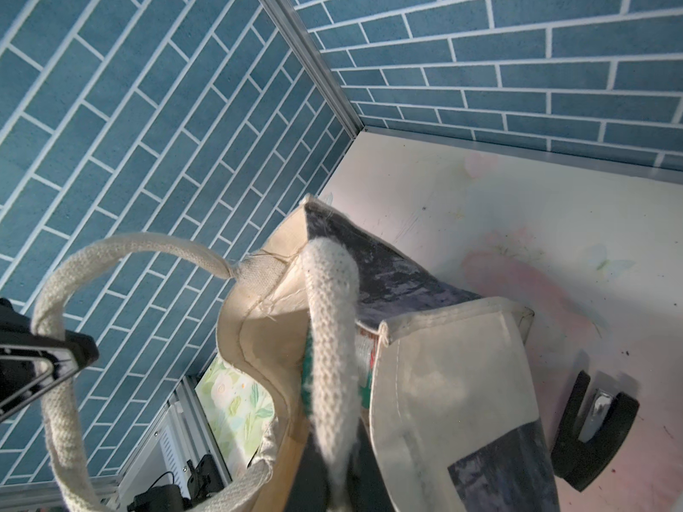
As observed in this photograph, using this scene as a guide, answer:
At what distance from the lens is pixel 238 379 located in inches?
23.66

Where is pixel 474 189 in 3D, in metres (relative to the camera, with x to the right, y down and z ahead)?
(0.222, -0.102, 0.493)

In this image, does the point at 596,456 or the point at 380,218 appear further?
the point at 380,218

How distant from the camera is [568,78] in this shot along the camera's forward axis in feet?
1.202

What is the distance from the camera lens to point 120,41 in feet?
1.430

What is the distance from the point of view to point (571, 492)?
0.293 metres

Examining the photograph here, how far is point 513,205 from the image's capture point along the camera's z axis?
1.470 ft

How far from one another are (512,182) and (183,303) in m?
0.682

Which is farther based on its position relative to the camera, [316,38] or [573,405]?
[316,38]

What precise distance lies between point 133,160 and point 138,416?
55.6 centimetres

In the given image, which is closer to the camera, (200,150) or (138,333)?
(200,150)

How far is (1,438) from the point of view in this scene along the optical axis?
0.499 metres

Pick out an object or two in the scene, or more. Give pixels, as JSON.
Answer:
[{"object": "bag", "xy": [449, 399]}]

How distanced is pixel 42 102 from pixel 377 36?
1.662ft

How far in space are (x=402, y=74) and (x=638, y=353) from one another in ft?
1.637

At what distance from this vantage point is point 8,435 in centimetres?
50.4

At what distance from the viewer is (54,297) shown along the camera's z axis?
0.513ft

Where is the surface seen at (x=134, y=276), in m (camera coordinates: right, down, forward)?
(-0.408, 0.040, 0.554)
